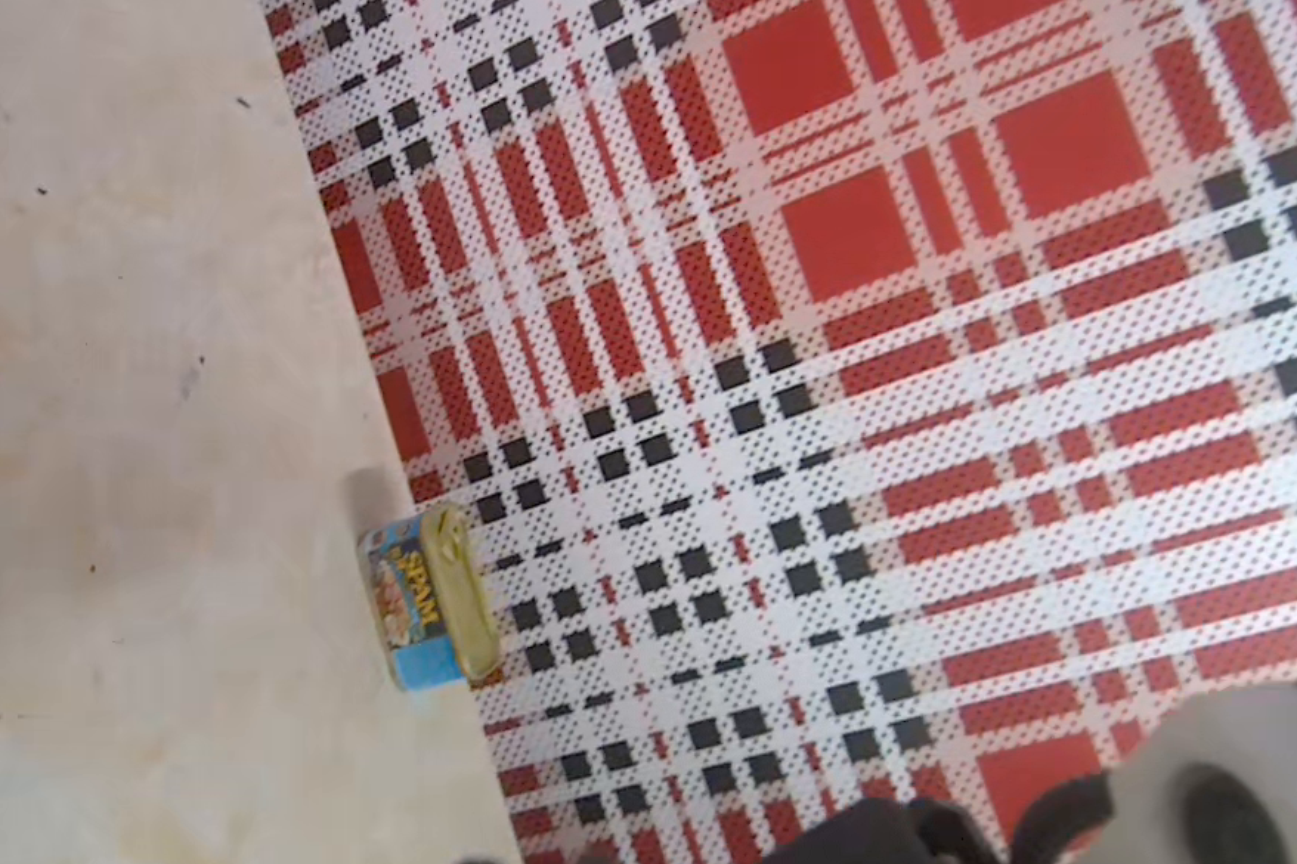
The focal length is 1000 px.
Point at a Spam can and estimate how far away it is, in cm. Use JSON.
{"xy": [417, 554], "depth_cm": 59.9}
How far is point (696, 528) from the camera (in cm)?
70.5
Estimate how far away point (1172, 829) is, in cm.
16.3
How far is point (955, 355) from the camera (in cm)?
64.8
